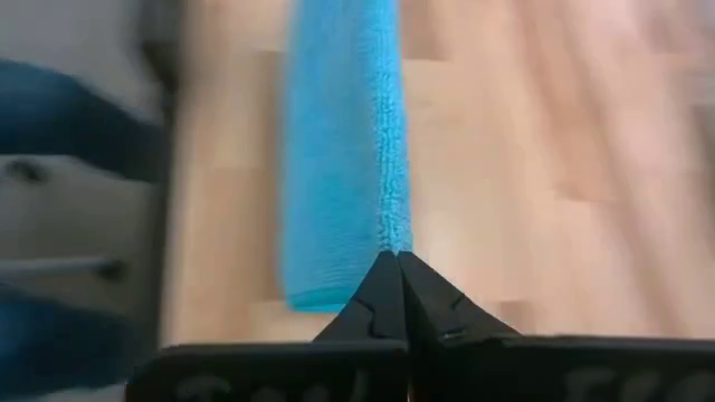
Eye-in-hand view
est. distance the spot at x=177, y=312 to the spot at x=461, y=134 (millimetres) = 268
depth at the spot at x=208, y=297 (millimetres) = 245
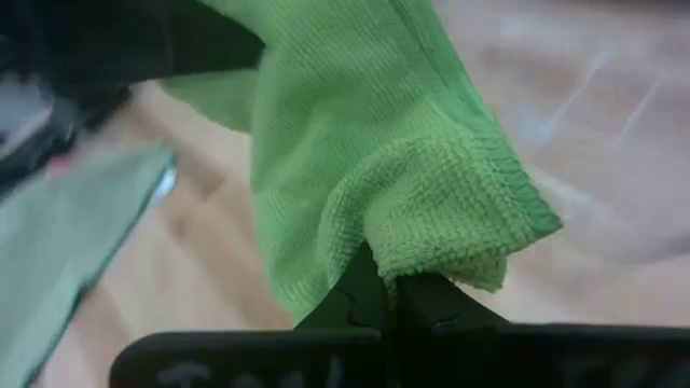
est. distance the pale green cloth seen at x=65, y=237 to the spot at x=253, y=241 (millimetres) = 267
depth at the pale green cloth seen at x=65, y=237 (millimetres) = 406
